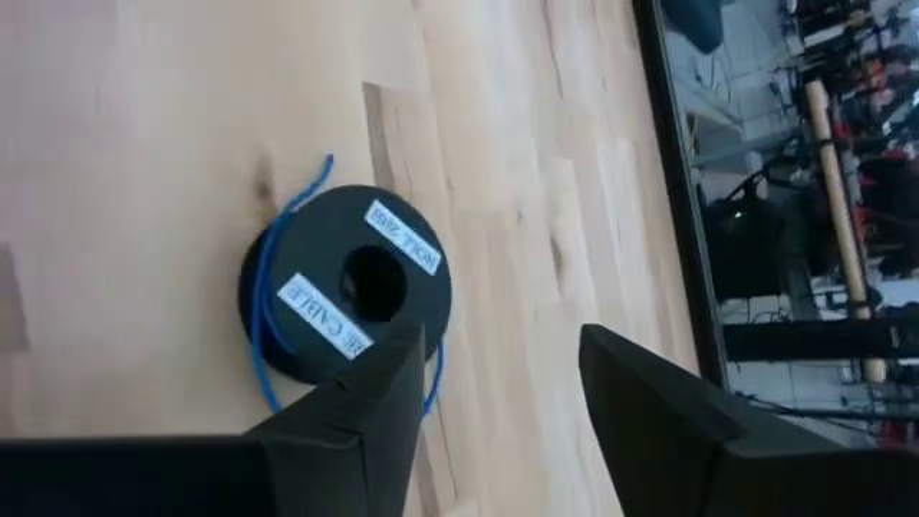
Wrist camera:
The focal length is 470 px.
* **lateral move to align with the spool:** left 45mm
* **the spool axial distance ahead of gripper:** 51mm
